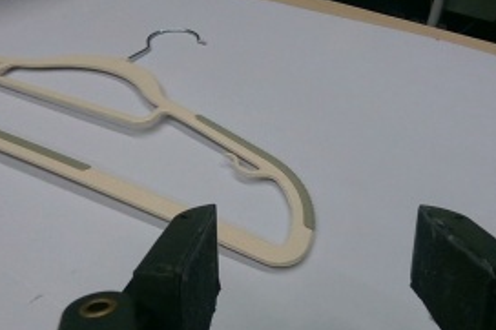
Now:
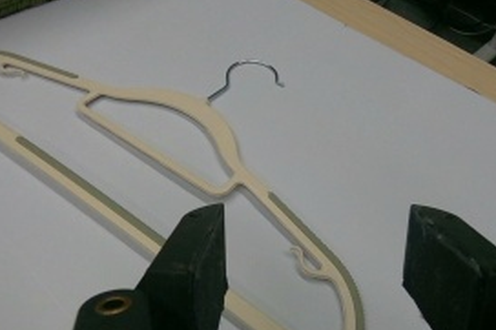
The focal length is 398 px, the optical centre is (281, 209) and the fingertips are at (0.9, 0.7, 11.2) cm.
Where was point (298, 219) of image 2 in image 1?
[227, 131]
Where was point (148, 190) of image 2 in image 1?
[67, 133]
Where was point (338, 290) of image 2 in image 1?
[280, 184]
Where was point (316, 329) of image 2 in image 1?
[261, 221]
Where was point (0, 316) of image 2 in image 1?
out of view
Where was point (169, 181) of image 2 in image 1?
[89, 124]
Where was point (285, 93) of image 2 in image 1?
[208, 48]
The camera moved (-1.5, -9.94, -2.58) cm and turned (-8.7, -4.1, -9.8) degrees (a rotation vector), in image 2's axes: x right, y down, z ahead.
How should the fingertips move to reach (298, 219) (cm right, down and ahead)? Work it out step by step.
Same point in image 1: (227, 131)
Lens distortion: small
Without the rotation = (227, 131) rotated by (8.7, 4.1, 9.8) degrees = (274, 61)
Shift in y = 61 - 219 = -158 px
Pixels from centre = 61 - 209 = -148 px
Depth = (focal length * move down - pixels from centre * move ahead) / shift = (398 * (-9.94) - (-148) * (-2.58)) / (-158) = (-3956.12 - 381.84) / (-158) = -4337.96 / (-158) = 27.5 cm
Right of the camera = (x - centre x) * depth / focal length = (298 - 281) * 27.5 / 398 = 1.2 cm
Down from the camera = (y - centre y) * depth / focal length = (219 - 209) * 27.5 / 398 = 0.7 cm
Offset = (right, down, depth) - fingertips = (1.2, 0.7, 27.5) - (0.9, 0.7, 11.2) = (0.3, 0.0, 16.3) cm
Between the fingers? no
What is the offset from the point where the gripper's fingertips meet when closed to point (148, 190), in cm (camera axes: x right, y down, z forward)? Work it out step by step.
Same point in image 1: (67, 133)
Lens distortion: small
Without the rotation = (67, 133) rotated by (8.7, 4.1, 9.8) degrees = (114, 38)
Shift in y = 38 - 190 = -152 px
Pixels from centre = 38 - 209 = -171 px
Depth = (focal length * move down - pixels from centre * move ahead) / shift = (398 * (-9.94) - (-171) * (-2.58)) / (-152) = (-3956.12 - 441.18) / (-152) = -4397.3 / (-152) = 28.9 cm
Right of the camera = (x - centre x) * depth / focal length = (148 - 281) * 28.9 / 398 = -9.7 cm
Down from the camera = (y - centre y) * depth / focal length = (190 - 209) * 28.9 / 398 = -1.4 cm
Offset = (right, down, depth) - fingertips = (-9.7, -1.4, 28.9) - (0.9, 0.7, 11.2) = (-10.6, -2.1, 17.7) cm
Between the fingers? no
